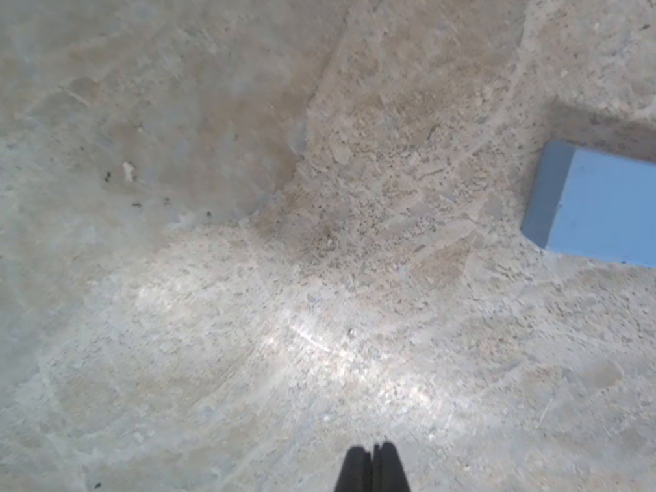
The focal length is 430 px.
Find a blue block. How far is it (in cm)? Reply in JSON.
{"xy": [614, 208], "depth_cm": 12.4}
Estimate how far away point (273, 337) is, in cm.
13.3
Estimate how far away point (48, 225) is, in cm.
11.4
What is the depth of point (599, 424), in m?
0.16
